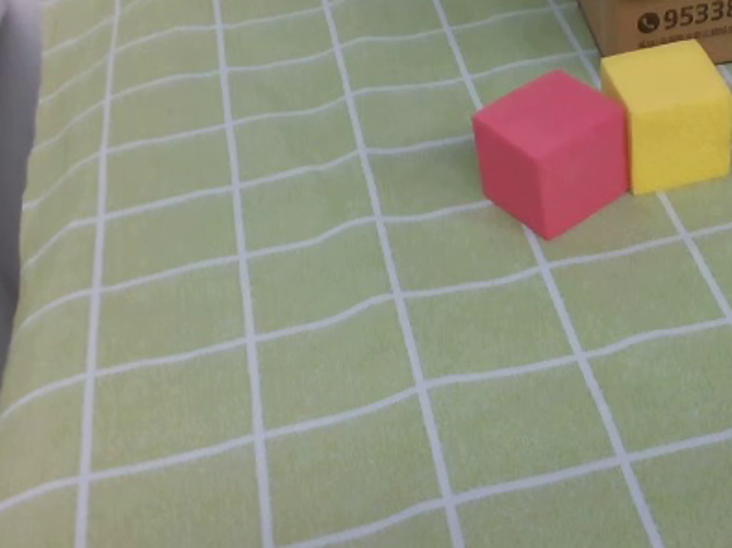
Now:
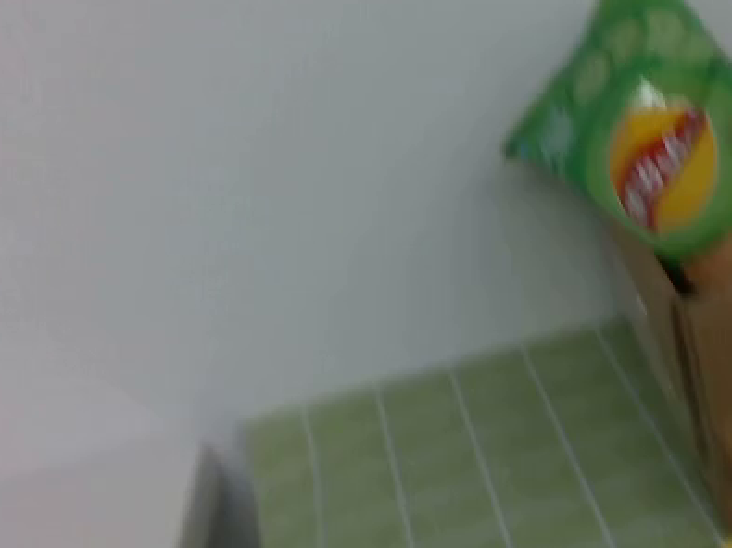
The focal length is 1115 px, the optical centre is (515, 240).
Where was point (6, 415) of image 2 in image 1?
out of view
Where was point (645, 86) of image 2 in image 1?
out of view
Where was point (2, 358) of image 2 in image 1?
out of view
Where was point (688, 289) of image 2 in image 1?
out of view
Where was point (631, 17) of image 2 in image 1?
out of view
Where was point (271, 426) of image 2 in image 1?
out of view
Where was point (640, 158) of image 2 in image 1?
out of view
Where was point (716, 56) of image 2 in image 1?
out of view
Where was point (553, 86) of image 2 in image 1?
out of view
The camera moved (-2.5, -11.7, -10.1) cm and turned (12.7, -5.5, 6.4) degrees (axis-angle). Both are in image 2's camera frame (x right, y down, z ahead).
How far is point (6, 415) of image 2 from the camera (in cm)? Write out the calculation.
Match in image 1: out of view, so can't triangulate
Depth by eye ≈ 71.6 cm
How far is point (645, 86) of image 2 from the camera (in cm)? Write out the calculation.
Match in image 1: out of view, so can't triangulate
Depth by eye ≈ 50.0 cm
